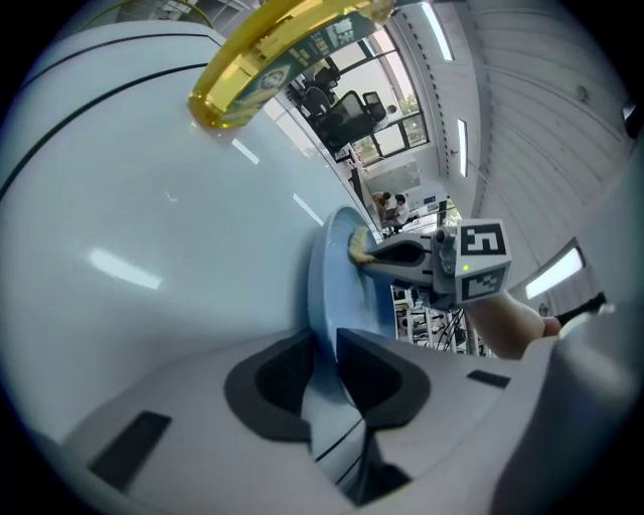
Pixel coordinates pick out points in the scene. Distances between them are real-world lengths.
Q1. How distant is pixel (193, 195) from pixel (360, 156)?
A1. about 5.01 meters

Q2. How distant is pixel (315, 226) from pixel (416, 130)?
A2. about 5.14 meters

Q3. How distant is pixel (433, 133) from pixel (411, 200)?
A3. about 2.34 meters

